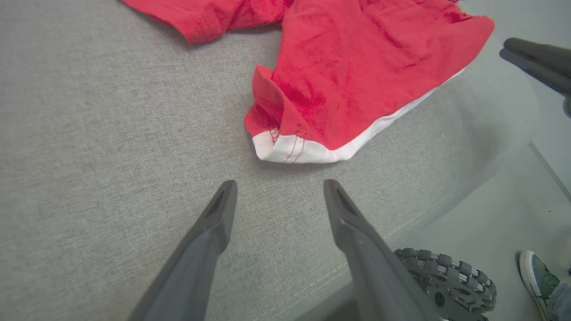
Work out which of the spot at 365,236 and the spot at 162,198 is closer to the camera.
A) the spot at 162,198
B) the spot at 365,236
B
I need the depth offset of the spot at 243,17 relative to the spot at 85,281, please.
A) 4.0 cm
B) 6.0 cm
B
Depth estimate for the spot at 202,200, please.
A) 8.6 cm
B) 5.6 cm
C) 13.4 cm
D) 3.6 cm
C
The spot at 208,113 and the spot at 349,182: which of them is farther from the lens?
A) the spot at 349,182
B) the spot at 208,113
A
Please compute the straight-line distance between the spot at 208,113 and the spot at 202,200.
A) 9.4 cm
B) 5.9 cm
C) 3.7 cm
B
